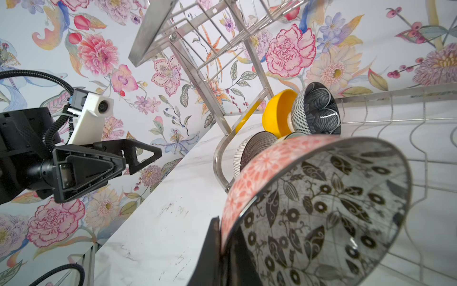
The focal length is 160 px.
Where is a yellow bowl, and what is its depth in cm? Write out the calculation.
Pixel: (278, 108)
Edges: (275, 135), (281, 91)
Size in pixels = sqrt((281 - 275)**2 + (135 - 91)**2) = 44 px
Real size ~ 8.1 cm
Depth = focal length * real size / size in pixels = 160 * 8.1 / 44 = 29.5 cm
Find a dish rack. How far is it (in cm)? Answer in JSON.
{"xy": [153, 34], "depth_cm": 13.0}
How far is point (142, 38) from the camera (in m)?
0.142
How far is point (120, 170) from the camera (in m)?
0.204
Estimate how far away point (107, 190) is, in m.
0.614
